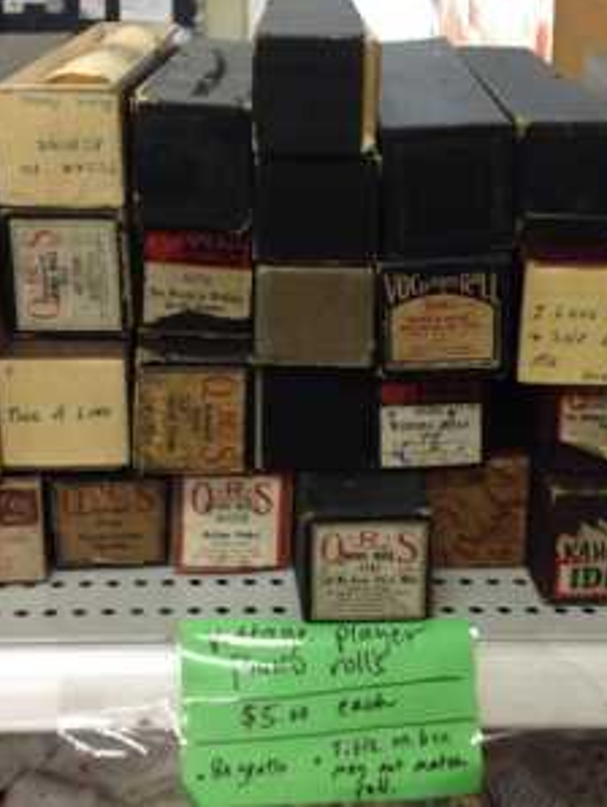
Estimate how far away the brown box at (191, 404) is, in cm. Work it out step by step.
Edges: (192, 362), (192, 475)
Physical size ≈ 5.7 cm
Size in pixels = 475 - 362 = 113 px
Focal length ≈ 1220 px
Depth = focal length * physical size / size in pixels = 1220 * 5.7 / 113 = 61.5 cm
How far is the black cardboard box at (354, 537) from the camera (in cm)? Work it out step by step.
Edges: (362, 471), (362, 621)
Physical size ≈ 7.5 cm
Size in pixels = 621 - 471 = 150 px
Depth = focal length * physical size / size in pixels = 1220 * 7.5 / 150 = 61.0 cm
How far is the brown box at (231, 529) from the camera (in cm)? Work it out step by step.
Edges: (173, 524), (290, 524)
Physical size ≈ 6.2 cm
Size in pixels = 290 - 173 = 117 px
Depth = focal length * physical size / size in pixels = 1220 * 6.2 / 117 = 64.6 cm
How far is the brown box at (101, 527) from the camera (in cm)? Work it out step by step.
Edges: (49, 521), (170, 521)
Physical size ≈ 6.5 cm
Size in pixels = 170 - 49 = 121 px
Depth = focal length * physical size / size in pixels = 1220 * 6.5 / 121 = 65.5 cm
